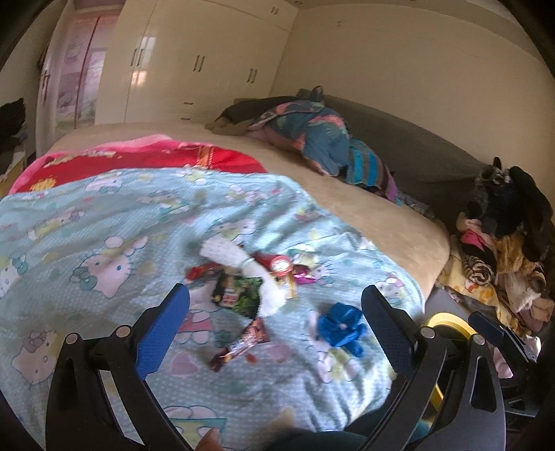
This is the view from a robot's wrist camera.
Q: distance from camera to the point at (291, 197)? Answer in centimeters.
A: Roughly 60 cm from the viewpoint.
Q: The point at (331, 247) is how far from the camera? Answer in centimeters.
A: 45 cm.
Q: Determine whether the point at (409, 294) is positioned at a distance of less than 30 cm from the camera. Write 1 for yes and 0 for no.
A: 0
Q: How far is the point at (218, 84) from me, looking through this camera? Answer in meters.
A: About 2.22 m from the camera.
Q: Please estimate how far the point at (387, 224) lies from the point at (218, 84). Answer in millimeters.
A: Best guess: 2627 mm.
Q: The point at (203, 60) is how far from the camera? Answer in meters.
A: Roughly 1.90 m from the viewpoint.
